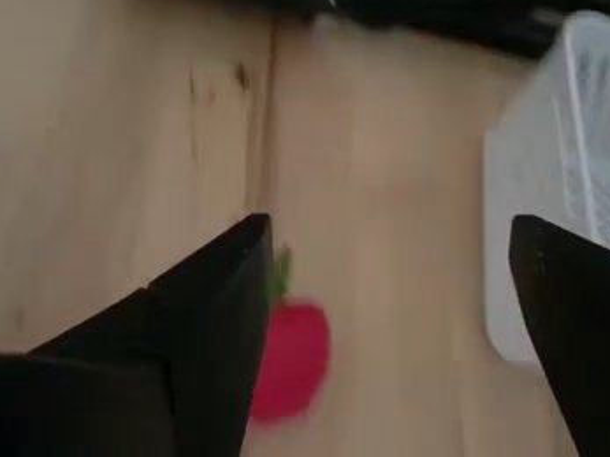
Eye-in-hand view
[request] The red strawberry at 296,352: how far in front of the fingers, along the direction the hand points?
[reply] Around 68mm to go.
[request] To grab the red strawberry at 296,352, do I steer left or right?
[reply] The red strawberry at 296,352? left.
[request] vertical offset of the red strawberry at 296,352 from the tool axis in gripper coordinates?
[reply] It's 81mm down.
